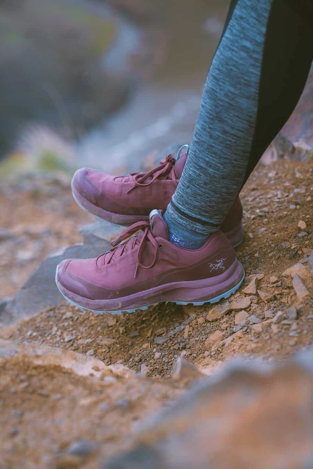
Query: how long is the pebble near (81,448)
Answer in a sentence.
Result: It comes to about 3.0 cm.
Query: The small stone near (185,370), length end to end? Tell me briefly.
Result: Roughly 3.8 cm at its longest.
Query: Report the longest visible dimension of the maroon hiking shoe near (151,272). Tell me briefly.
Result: around 28.6 cm
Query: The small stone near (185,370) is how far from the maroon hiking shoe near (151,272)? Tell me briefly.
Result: Estimated: 22.1 cm.
